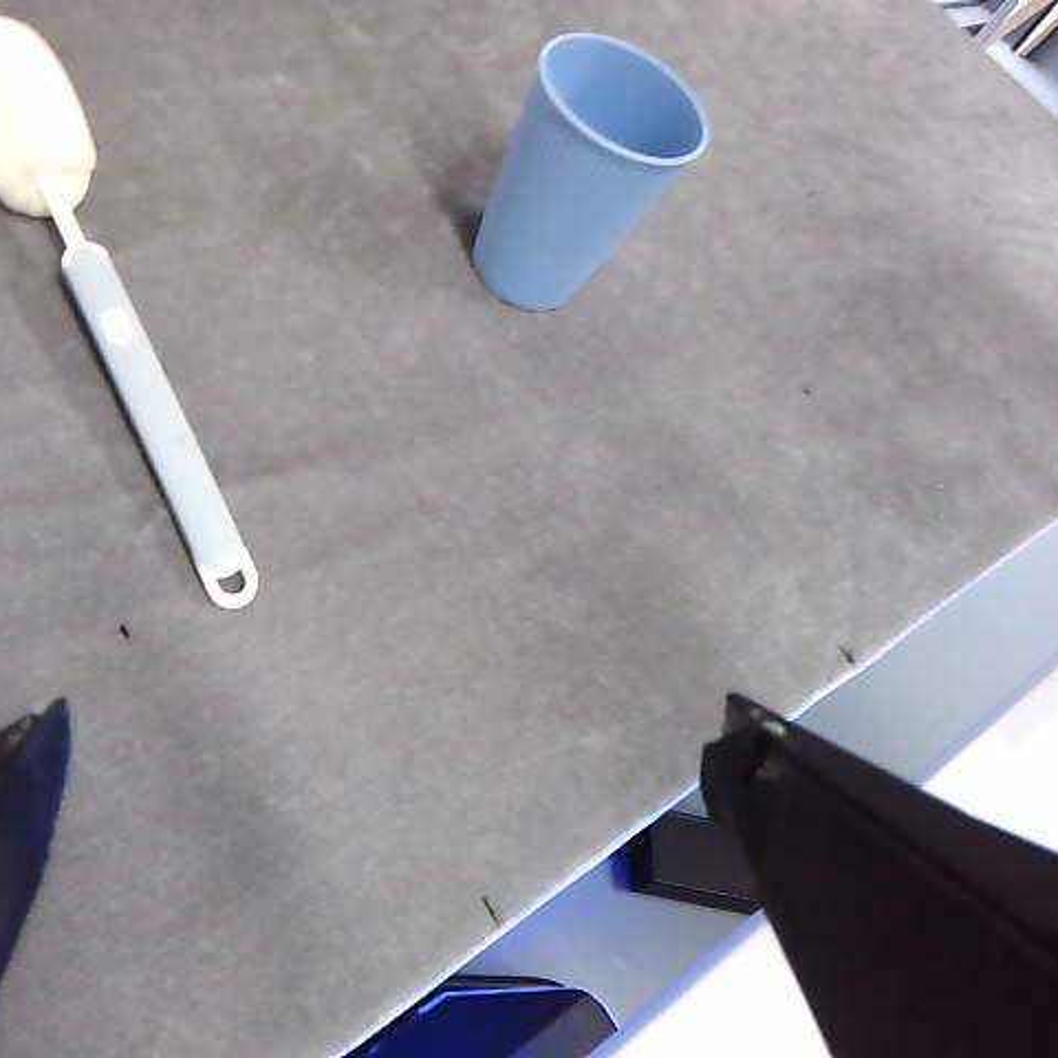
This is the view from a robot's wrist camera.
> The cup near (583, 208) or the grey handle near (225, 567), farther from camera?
the cup
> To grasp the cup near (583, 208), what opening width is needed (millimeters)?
approx. 68 millimeters
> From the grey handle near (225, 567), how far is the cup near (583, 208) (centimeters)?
approx. 23 centimeters
